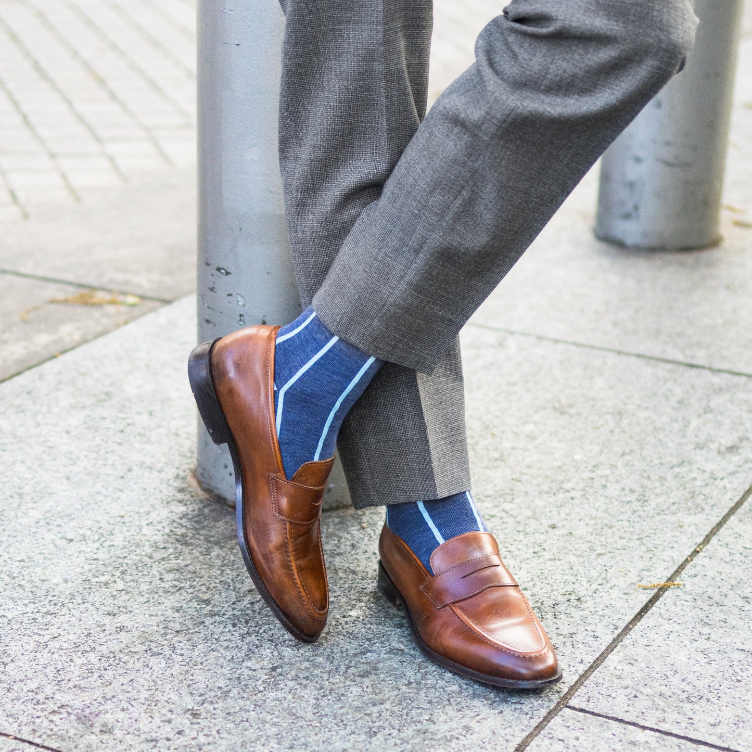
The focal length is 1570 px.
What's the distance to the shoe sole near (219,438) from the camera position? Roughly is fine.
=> around 55 inches
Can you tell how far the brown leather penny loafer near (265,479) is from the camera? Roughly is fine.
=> around 53 inches
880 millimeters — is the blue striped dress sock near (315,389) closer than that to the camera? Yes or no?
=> no
